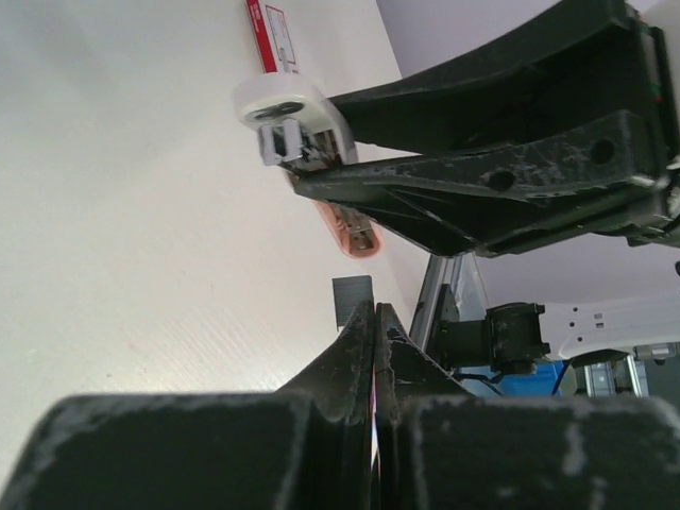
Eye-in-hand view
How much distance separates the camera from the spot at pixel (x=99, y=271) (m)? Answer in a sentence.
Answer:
The distance from the camera to the spot at pixel (x=99, y=271) is 0.224 meters.
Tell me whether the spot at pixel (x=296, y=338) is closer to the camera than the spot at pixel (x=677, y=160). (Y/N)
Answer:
N
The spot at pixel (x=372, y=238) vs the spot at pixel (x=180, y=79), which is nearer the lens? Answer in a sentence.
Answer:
The nearer to the camera, of the spot at pixel (x=372, y=238) and the spot at pixel (x=180, y=79), is the spot at pixel (x=372, y=238).
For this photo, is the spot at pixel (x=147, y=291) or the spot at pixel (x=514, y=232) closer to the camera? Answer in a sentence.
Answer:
Of the spot at pixel (x=147, y=291) and the spot at pixel (x=514, y=232), the one in front from the camera's view is the spot at pixel (x=514, y=232).
